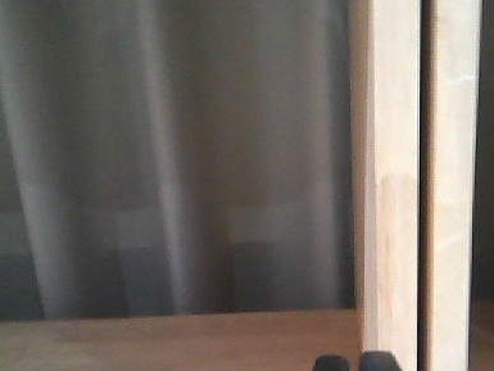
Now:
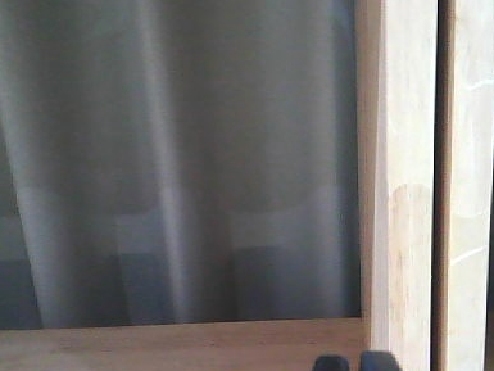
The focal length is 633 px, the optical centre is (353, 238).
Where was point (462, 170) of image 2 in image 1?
[445, 160]
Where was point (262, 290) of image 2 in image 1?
[259, 283]
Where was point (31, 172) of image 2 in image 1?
[34, 168]
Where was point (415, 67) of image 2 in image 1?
[400, 64]
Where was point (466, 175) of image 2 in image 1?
[449, 165]
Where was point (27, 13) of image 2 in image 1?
[30, 13]
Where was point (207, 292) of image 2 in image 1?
[205, 285]
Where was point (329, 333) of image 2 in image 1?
[324, 323]
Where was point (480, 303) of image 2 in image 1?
[463, 286]
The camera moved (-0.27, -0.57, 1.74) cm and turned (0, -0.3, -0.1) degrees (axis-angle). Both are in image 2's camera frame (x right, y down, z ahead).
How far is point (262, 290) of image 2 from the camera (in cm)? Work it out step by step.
In image 1: (259, 283)
Lens distortion: small
Corrected for the turn = (259, 283) rotated by (0, 0.3, 0.1) degrees = (262, 283)
Parallax in y = 283 − 290 = -7 px, too small to triangulate
Depth by eye ≈ 65.5 cm
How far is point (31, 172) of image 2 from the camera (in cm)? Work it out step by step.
In image 1: (34, 168)
Lens distortion: small
Corrected for the turn = (34, 168) rotated by (0, 0.3, 0.1) degrees = (38, 168)
Parallax in x = 38 − 31 = 7 px, too small to triangulate
Depth by eye ≈ 59.7 cm
